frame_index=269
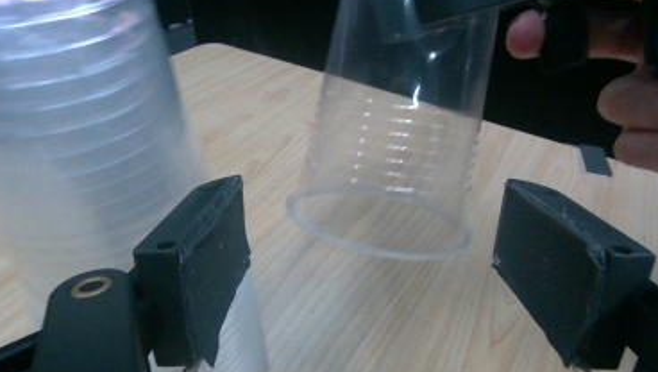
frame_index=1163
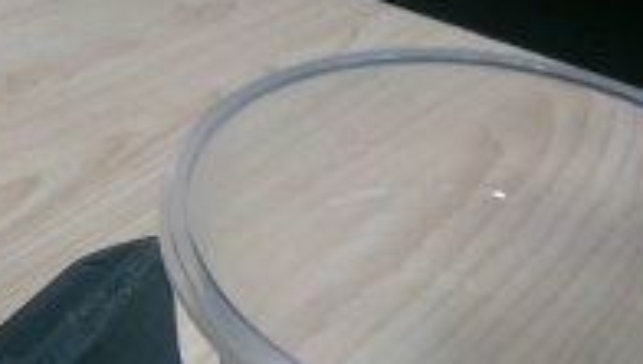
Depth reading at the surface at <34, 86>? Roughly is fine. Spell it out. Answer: twenty-nine centimetres
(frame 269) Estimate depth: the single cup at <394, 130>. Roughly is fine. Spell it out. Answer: twelve centimetres
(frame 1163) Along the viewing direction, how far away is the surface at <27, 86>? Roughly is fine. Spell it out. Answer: twenty-nine centimetres
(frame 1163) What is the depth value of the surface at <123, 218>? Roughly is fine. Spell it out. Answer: twenty-two centimetres
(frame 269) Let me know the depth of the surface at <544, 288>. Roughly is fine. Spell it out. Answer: eight centimetres
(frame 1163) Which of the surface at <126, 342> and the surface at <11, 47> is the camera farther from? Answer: the surface at <11, 47>
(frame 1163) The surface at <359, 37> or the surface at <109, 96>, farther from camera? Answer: the surface at <359, 37>
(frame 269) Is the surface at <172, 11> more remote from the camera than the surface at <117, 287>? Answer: yes
